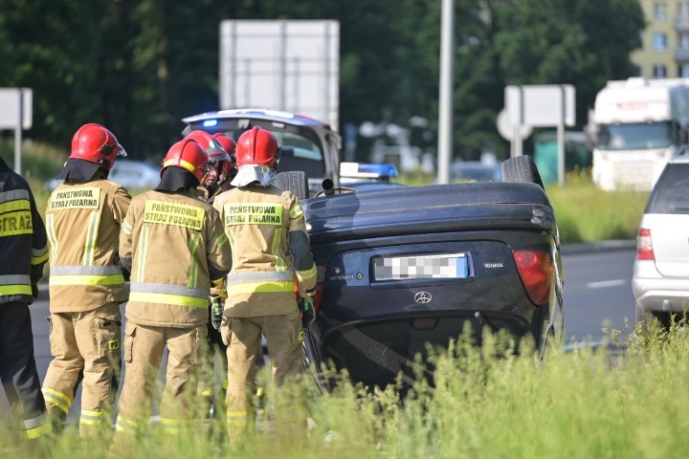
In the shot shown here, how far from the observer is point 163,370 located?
2109cm

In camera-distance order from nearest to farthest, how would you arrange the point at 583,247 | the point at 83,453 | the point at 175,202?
the point at 83,453 < the point at 175,202 < the point at 583,247

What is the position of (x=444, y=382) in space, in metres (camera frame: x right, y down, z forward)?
(0.40, 0.61, 12.10)

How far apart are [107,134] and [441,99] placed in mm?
36634

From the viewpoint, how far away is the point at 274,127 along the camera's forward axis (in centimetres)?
2571

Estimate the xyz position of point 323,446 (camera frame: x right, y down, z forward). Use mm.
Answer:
(-69, 731, 10227)

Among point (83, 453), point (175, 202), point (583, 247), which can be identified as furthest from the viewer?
point (583, 247)

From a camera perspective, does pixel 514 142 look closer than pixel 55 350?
No

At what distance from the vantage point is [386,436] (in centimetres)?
1155

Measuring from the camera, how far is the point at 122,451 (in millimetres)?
10192

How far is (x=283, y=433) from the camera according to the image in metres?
10.5

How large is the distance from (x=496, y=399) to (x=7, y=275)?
11.7ft

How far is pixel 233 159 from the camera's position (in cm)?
1794

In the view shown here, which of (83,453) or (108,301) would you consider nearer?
(83,453)

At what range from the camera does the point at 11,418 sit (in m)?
10.5

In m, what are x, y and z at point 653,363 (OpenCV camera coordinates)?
(1.36, 0.59, 13.36)

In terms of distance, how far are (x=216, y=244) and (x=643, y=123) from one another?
63473 millimetres

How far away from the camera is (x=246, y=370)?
1510cm

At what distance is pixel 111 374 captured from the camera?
1567 cm

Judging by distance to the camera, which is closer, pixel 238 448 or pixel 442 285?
pixel 238 448

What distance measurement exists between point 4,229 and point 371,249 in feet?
5.92

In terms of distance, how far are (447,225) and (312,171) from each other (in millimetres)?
11612

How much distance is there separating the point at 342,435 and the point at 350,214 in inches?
187
